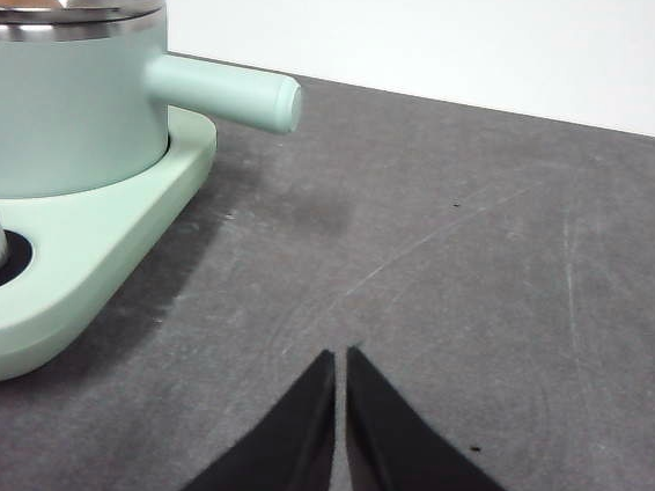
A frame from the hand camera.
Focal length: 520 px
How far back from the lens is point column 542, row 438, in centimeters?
around 26.0 centimeters

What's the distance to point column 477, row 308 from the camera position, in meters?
around 0.340 meters

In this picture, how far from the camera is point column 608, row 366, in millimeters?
around 309 millimeters

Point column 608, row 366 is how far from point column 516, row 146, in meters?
around 0.347 meters

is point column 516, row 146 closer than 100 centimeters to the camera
yes

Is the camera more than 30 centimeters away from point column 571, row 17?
yes

